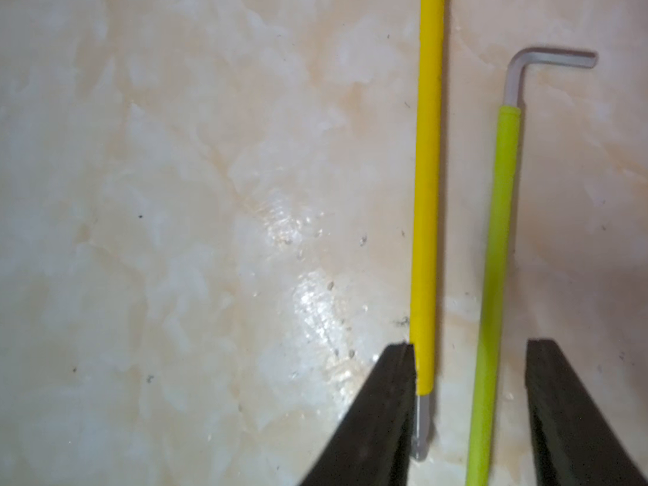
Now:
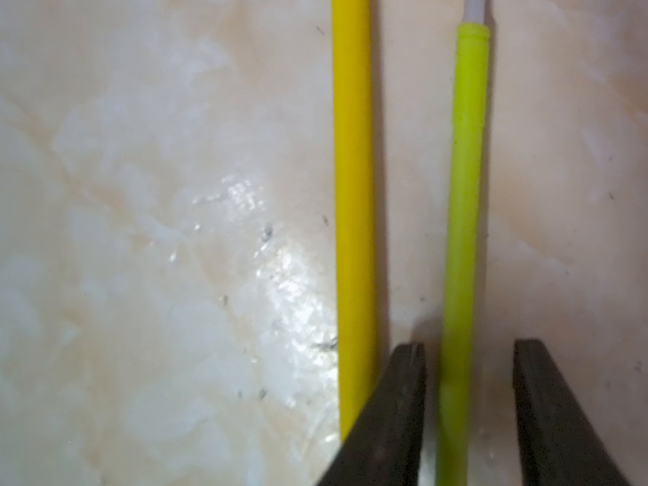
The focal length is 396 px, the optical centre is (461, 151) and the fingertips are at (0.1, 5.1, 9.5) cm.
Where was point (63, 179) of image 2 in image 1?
[232, 196]
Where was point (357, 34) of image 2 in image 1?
[433, 110]
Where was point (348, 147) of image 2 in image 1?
[424, 184]
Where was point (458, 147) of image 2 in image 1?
[496, 188]
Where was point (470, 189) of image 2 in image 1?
[504, 219]
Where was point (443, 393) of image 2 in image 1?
[479, 361]
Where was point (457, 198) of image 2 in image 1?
[495, 225]
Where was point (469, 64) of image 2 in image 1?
[506, 132]
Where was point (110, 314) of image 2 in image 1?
[255, 289]
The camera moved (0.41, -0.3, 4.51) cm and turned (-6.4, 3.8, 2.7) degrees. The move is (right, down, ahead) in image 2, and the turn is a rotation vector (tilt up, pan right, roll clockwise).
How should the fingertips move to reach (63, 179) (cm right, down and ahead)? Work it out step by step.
Same point in image 1: (232, 196)
Lens distortion: small
Without the rotation = (232, 196) rotated by (6.4, -3.8, -2.7) degrees = (199, 164)
Shift in x = 199 - 63 = 136 px
Pixels from centre = 199 - 461 = -262 px
Depth = (focal length * move right - pixels from centre * move ahead) / shift = (396 * 0.41 - (-262) * 4.51) / 136 = (162.36 - (-1181.62)) / 136 = 1343.98 / 136 = 9.9 cm
Right of the camera = (x - centre x) * depth / focal length = (63 - 461) * 9.9 / 396 = -10.0 cm
Down from the camera = (y - centre y) * depth / focal length = (179 - 151) * 9.9 / 396 = 0.7 cm
From the fingertips = (right, down, depth) - fingertips = (-10.0, 0.7, 9.9) - (0.1, 5.1, 9.5) = (-10.1, -4.4, 0.4) cm
Is that point where the fingertips would close? no
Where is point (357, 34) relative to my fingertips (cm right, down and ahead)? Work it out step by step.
Same point in image 1: (433, 110)
Lens distortion: small
Without the rotation = (433, 110) rotated by (6.4, -3.8, -2.7) degrees = (403, 66)
Shift in x = 403 - 357 = 46 px
Pixels from centre = 403 - 461 = -58 px
Depth = (focal length * move right - pixels from centre * move ahead) / shift = (396 * 0.41 - (-58) * 4.51) / 46 = (162.36 - (-261.58)) / 46 = 423.94 / 46 = 9.2 cm
Right of the camera ≈ -2.4 cm
Down from the camera ≈ -2.5 cm
From the fingertips = (right, down, depth) - fingertips = (-2.4, -2.5, 9.2) - (0.1, 5.1, 9.5) = (-2.5, -7.6, -0.3) cm
Is that point where the fingertips would close? no
